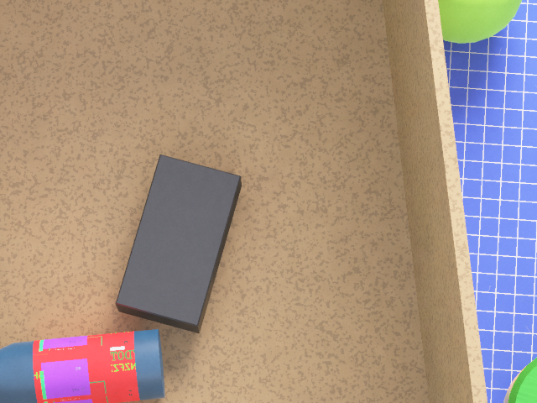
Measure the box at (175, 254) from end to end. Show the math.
Physical size ~ 10.2 cm
Edges: (156, 321), (201, 165)
Size in pixels = sqrt((201 - 156)**2 + (321 - 165)**2) = 162 px
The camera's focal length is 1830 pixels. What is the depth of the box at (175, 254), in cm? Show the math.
Depth = focal length * physical size / size in pixels = 1830 * 10.2 / 162 = 115.2 cm
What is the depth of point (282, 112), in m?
1.197
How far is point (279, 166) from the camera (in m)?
1.189
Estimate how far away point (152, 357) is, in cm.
111.7
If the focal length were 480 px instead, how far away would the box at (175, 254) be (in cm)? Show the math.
Depth = focal length * physical size / size in pixels = 480 * 10.2 / 162 = 30.2 cm
